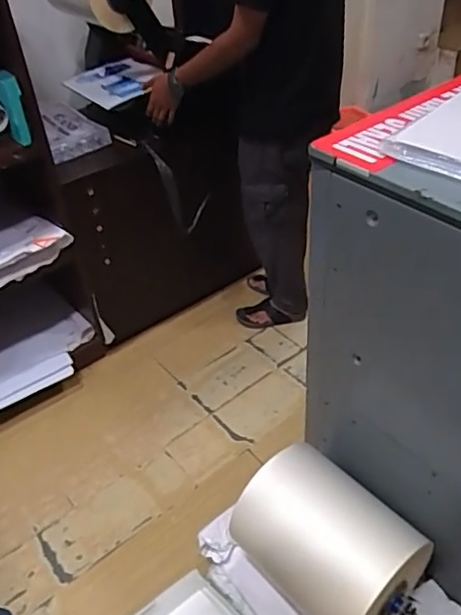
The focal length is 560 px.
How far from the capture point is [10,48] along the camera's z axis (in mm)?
1389

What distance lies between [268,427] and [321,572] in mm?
674

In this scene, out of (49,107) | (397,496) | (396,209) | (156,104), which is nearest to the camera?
(396,209)

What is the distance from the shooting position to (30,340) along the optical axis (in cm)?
201.6

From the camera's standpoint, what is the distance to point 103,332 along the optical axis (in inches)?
80.35

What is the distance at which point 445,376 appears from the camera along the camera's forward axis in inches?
39.46

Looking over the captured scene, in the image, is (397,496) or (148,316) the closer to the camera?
(397,496)

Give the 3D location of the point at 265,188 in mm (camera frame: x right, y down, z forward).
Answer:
(110, -370, 1741)

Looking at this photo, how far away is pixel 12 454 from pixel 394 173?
1500 millimetres

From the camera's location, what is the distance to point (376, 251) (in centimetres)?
95.6

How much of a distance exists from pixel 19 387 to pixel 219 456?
726mm

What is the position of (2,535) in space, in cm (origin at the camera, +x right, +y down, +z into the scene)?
(-63.4, 63.3, 158.1)

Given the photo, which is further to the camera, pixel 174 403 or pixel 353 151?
pixel 174 403

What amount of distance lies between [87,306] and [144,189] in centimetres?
51.7

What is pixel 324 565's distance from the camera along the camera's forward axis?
1.116m

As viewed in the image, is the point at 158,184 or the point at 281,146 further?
the point at 158,184

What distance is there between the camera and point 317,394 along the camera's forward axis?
4.329 feet

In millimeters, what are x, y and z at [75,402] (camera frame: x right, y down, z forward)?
(-540, 330, 1964)

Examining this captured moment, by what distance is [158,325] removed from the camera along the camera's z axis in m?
2.223

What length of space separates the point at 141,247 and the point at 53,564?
3.125ft

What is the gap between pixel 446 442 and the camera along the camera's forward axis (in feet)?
3.503

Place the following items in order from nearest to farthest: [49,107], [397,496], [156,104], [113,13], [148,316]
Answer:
1. [397,496]
2. [113,13]
3. [156,104]
4. [49,107]
5. [148,316]

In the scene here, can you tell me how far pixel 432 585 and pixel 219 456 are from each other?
26.85 inches
